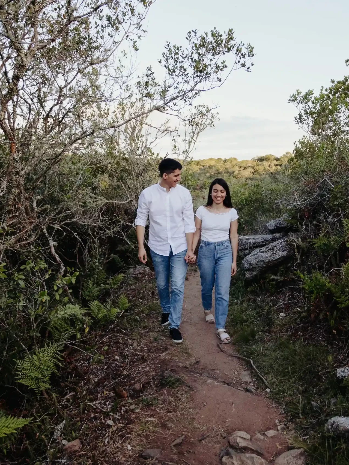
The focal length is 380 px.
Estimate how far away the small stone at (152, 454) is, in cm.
318.0
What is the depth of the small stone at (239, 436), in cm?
337.5
